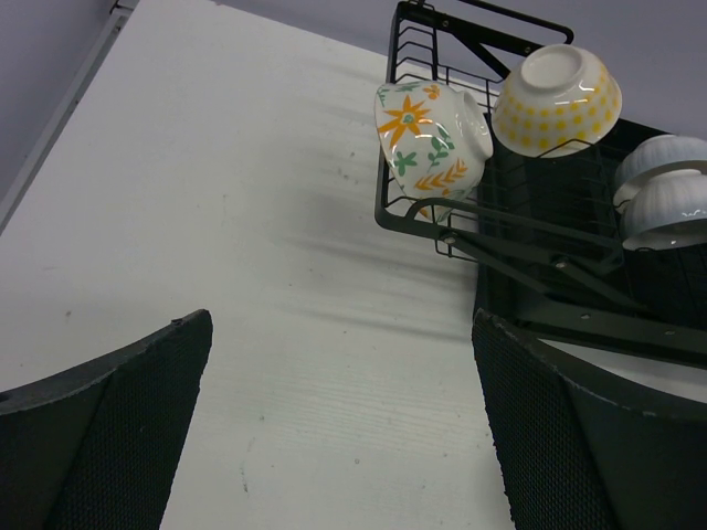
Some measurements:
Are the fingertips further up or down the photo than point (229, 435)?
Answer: up
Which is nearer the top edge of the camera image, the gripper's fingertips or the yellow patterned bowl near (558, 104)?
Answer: the yellow patterned bowl near (558, 104)
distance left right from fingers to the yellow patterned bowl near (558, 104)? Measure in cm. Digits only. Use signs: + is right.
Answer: 18.7
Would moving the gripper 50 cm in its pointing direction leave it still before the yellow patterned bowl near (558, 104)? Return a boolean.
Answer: false
